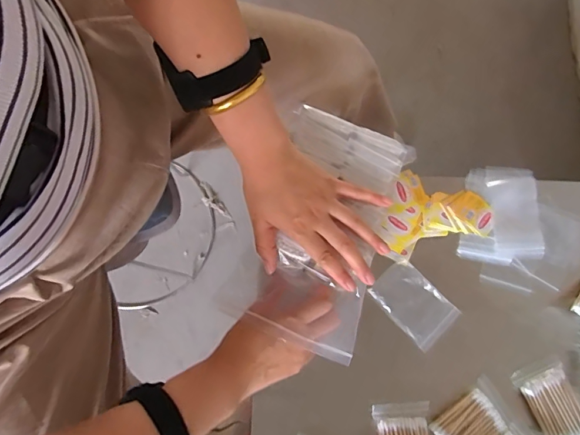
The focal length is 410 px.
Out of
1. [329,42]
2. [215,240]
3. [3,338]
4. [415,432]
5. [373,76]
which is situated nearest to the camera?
[3,338]

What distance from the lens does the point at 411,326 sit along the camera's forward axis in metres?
0.48

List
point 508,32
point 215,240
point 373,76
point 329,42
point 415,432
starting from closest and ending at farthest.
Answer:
point 415,432, point 329,42, point 373,76, point 215,240, point 508,32

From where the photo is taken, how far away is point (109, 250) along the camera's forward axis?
0.45 m

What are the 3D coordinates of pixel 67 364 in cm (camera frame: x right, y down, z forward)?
(-21.6, 14.3, 41.9)

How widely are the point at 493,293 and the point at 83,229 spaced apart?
0.46 m

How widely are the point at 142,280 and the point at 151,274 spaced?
2.3 centimetres

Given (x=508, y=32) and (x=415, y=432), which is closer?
(x=415, y=432)

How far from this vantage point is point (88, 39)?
40.3 centimetres

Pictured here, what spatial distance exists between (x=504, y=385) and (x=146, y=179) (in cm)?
46.9

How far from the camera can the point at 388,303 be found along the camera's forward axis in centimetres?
49.5

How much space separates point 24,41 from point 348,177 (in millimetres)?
318

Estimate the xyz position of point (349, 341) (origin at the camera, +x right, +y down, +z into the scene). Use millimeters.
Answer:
(69, 141, 465)

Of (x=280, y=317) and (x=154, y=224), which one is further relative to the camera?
(x=154, y=224)

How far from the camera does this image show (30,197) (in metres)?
0.31

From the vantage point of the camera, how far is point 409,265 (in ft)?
1.62

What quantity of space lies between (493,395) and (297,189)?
330 mm

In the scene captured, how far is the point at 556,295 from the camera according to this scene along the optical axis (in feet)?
1.60

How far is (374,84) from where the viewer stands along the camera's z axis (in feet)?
1.99

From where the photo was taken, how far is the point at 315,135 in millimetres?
469

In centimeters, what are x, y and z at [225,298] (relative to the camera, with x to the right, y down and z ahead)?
(-14.4, 18.5, 94.8)

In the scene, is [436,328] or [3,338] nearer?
[3,338]

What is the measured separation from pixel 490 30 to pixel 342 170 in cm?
107.1
